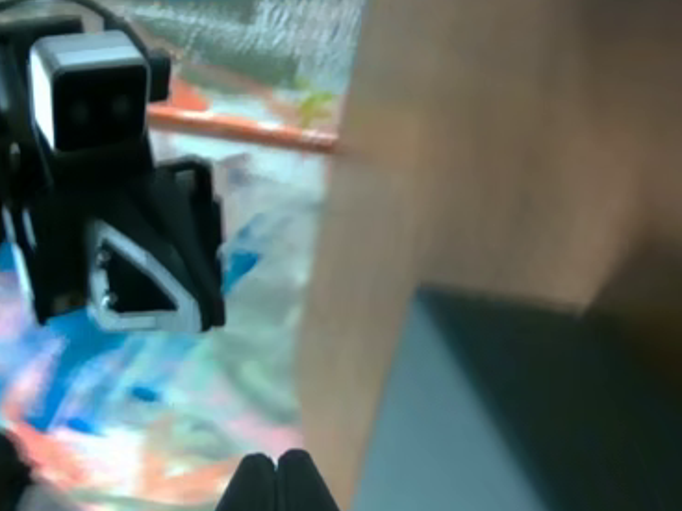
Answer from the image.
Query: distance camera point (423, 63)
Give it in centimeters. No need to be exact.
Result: Around 58 cm
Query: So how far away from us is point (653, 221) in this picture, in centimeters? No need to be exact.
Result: Around 25 cm
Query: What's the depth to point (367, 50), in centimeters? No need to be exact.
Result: Around 82 cm
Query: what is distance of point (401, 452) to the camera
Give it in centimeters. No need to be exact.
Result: Around 25 cm
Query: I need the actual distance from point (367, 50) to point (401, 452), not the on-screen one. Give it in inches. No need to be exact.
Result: Around 26 in
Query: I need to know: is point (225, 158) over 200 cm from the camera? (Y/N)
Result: N
